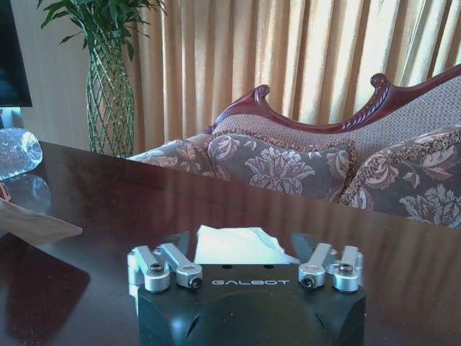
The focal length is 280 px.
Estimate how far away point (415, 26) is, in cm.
157.9
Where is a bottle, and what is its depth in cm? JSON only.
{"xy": [14, 151], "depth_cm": 37.1}
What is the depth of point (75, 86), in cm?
248.0
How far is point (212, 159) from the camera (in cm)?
141.7
